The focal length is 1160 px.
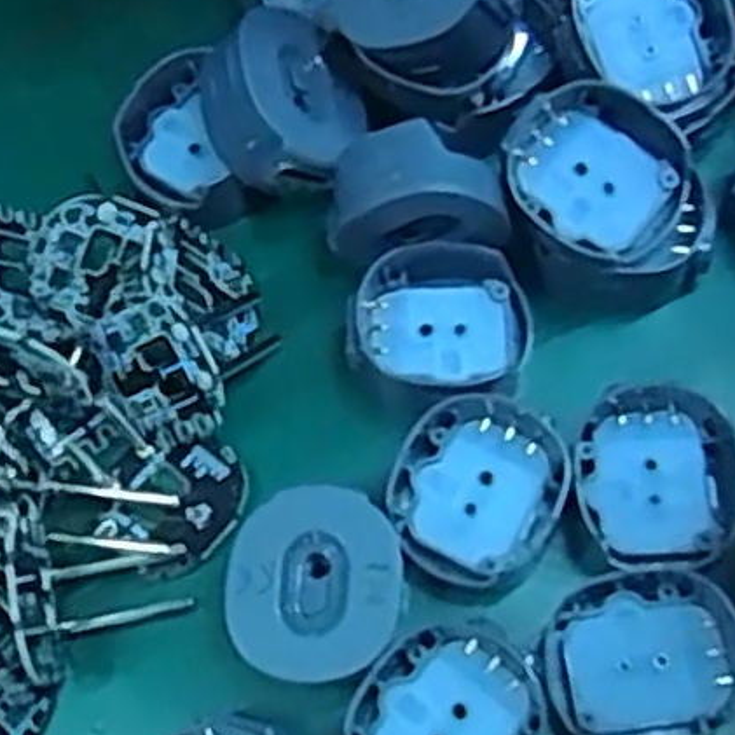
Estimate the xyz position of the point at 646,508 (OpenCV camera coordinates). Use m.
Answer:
(0.042, 0.021, 0.171)

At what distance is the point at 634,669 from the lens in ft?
0.528

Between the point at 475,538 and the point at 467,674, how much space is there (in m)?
0.020

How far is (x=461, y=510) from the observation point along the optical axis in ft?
0.569

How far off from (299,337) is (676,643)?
78mm

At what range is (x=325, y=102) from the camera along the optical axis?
19.4cm

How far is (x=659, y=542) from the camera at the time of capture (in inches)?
6.66

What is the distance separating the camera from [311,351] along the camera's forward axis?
19.4cm

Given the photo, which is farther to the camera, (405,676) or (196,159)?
(196,159)

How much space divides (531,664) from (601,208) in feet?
0.232

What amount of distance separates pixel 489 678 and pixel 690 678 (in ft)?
0.092

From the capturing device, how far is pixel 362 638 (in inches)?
6.27

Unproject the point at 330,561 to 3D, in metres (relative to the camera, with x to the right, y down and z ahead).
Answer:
(-0.005, 0.028, 0.166)

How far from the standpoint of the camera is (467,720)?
0.161 meters

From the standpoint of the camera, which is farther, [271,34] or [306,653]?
[271,34]

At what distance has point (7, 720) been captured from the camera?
0.550 ft

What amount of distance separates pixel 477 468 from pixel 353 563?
2.5 cm

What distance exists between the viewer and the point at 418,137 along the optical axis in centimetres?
17.7

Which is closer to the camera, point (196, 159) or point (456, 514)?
point (456, 514)

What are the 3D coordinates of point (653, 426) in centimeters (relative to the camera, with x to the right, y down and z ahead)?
(4.4, 0.9, 17.5)
